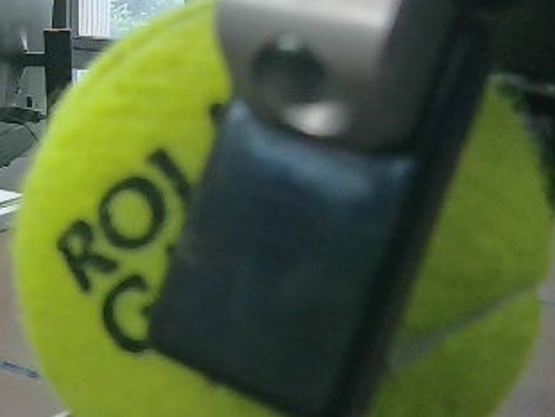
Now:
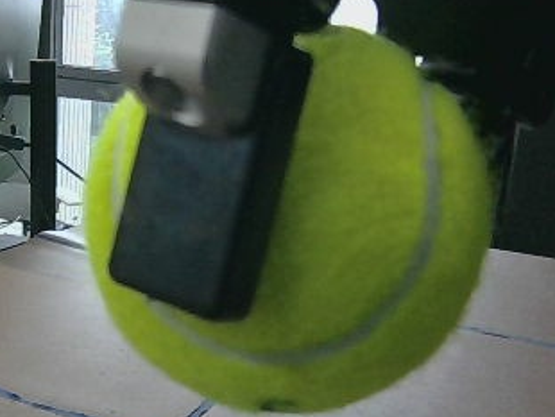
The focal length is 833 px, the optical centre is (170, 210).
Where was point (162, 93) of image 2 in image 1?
moved
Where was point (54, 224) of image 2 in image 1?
hidden
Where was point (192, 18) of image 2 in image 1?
moved
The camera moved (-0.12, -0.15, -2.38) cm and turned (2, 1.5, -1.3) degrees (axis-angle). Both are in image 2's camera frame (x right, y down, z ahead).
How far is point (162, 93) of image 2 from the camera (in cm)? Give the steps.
Same point in image 1: it moved, so can't triangulate
Depth: about 14.2 cm
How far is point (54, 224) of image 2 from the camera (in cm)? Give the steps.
Same point in image 1: hidden, so can't triangulate
Depth: about 131.7 cm
